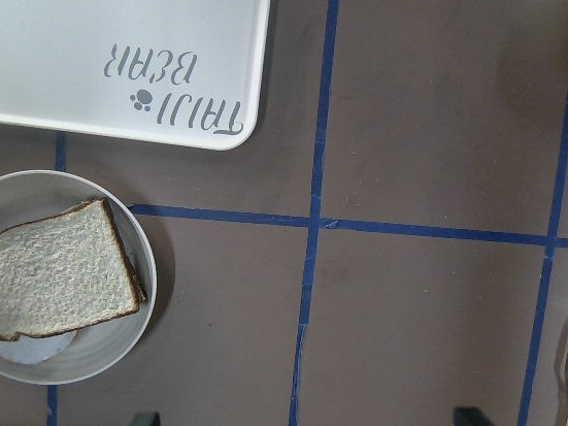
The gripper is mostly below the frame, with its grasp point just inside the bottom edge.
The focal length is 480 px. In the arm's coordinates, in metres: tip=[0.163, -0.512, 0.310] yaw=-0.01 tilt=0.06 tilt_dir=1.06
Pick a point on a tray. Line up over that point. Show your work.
Tray: at (161, 71)
Where the gripper would land: (272, 287)
Error right in the picture ≈ -0.098 m
Error up in the picture ≈ 0.206 m
Picture right, in the arm's axes = (cos(yaw), sin(yaw)) = (cos(-0.01), sin(-0.01)) = (1.000, -0.010)
Picture up, in the arm's axes = (-sin(yaw), cos(yaw)) = (0.010, 1.000)
Move = error right · picture right + error up · picture up = -0.098 · (1.000, -0.010) + 0.206 · (0.010, 1.000) = (-0.096, 0.207) m
Target = tip + move = (0.163, -0.512) + (-0.096, 0.207) = (0.067, -0.305) m
Length of the move = √((-0.096)² + 0.207²) = 0.228 m
Lined up before moving (within 0.02 m)? 0.228 ≥ 0.02, so no
